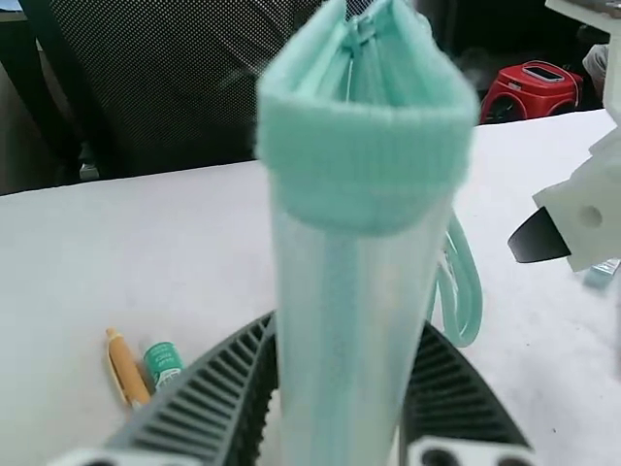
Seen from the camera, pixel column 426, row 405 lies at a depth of 3.6in.
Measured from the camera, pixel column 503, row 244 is 13.9in away.
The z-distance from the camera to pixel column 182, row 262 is 14.2in.
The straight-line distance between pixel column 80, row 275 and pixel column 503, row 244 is 13.5in.
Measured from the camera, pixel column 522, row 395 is 9.9in away.
